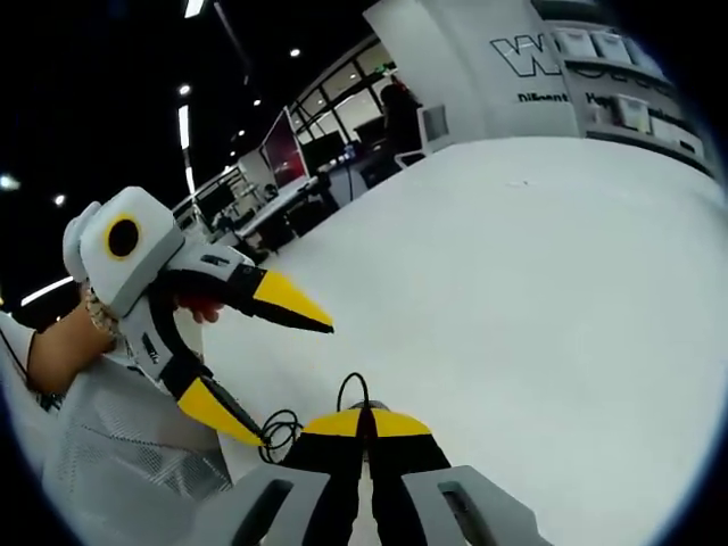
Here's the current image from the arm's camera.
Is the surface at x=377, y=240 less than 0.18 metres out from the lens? No.
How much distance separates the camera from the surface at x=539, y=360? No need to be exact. 0.13 metres.
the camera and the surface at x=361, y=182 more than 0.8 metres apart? Yes.
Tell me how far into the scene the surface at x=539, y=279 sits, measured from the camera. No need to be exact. 0.18 metres.
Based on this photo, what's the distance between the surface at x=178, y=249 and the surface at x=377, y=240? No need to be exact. 0.29 metres.
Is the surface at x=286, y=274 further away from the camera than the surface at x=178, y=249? Yes.
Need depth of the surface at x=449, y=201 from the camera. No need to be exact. 0.37 metres.
